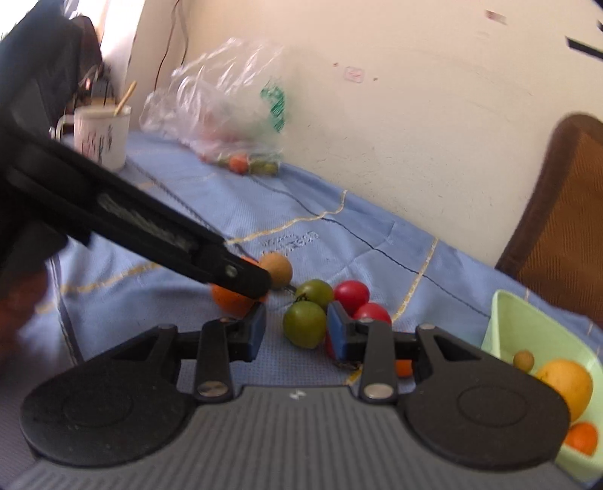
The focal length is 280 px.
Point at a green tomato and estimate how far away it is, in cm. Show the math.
Pixel: (305, 328)
Opposite edges: (299, 347), (310, 302)
Size in pixels = √((310 − 299)² + (347 − 302)²) = 46 px
Real size ≈ 2.9 cm
Distance = focal length × real size / size in pixels = 280 × 2.9 / 46 = 17.7 cm
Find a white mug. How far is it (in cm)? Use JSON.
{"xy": [100, 136], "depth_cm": 28.3}
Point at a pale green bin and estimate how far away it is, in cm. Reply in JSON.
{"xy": [528, 332], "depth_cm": 19.4}
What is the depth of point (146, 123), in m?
0.51
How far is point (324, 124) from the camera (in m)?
0.45
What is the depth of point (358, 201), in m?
0.42
